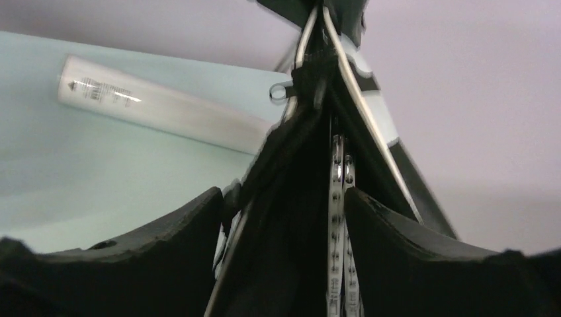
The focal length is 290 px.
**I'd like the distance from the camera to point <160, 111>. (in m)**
Approximately 0.413m.

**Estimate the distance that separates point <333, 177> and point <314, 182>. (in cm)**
Approximately 1.0cm.

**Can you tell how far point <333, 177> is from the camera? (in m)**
Approximately 0.136m.

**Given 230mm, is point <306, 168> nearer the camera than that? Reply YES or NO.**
YES.

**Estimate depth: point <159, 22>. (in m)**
Approximately 0.552m.

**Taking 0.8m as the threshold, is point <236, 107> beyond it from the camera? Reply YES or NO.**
NO.

